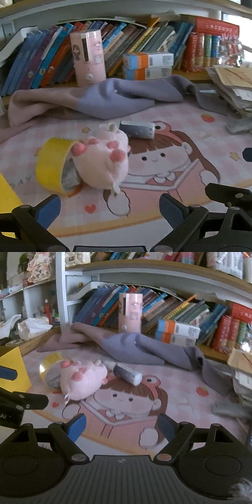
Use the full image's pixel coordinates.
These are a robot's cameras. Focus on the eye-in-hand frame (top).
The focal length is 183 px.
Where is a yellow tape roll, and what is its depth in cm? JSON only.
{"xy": [52, 164], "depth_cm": 24.6}
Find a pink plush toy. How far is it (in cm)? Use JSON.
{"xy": [103, 162], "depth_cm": 24.7}
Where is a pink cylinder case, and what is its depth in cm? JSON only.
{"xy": [88, 57], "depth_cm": 41.9}
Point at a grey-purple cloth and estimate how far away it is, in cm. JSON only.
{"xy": [105, 101], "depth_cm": 41.0}
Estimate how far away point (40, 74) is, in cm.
50.9
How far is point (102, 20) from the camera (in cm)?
43.5
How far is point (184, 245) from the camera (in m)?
0.062
